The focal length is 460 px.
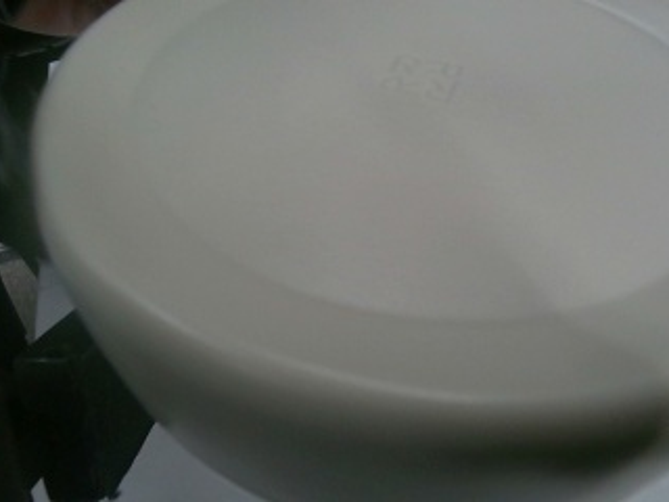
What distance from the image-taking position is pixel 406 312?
5.6cm

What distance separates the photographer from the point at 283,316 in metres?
0.055

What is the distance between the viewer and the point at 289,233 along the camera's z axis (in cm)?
6.1

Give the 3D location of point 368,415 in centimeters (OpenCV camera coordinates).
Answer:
(0.4, 1.9, 5.2)

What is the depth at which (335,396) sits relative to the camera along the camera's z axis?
0.052 meters

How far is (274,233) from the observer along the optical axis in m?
0.061

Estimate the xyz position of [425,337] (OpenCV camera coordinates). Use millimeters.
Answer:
(11, 10, 54)

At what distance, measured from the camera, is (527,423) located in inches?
2.01

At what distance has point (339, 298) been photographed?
0.056 metres

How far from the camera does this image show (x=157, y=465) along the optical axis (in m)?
0.186

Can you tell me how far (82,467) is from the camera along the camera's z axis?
0.069 meters

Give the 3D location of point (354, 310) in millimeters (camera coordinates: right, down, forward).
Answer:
(2, 7, 56)
